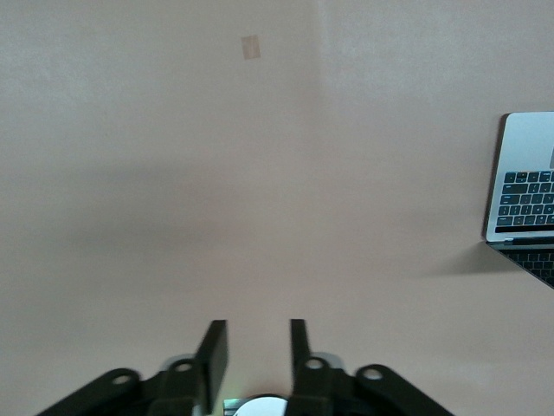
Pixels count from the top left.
Input: Locate a laptop with one point. Don't guess: give "not visible" if it isn't shown.
Output: (525, 186)
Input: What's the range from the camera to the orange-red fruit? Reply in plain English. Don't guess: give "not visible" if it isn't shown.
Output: not visible
Input: Checking: how far is the spot at pixel (311, 246) from my camera right now? Reply in plain English.
Output: The camera is separated from the spot at pixel (311, 246) by 568 mm.
Input: Guess how far the spot at pixel (343, 217) is from the lens. Reply in plain English.
Output: Along the camera's viewing axis, the spot at pixel (343, 217) is 553 mm out.
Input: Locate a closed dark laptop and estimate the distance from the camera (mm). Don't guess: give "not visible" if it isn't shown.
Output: not visible
